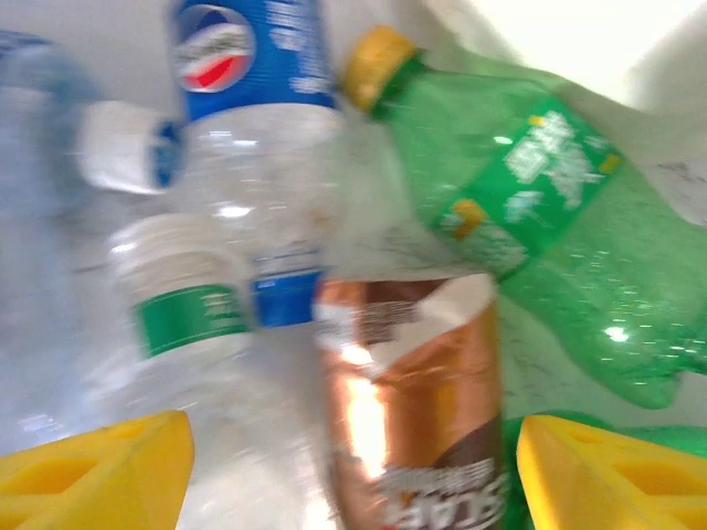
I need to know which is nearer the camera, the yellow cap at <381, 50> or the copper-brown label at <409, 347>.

copper-brown label

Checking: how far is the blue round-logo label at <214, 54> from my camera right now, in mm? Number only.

137

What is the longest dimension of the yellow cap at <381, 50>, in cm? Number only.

2.8

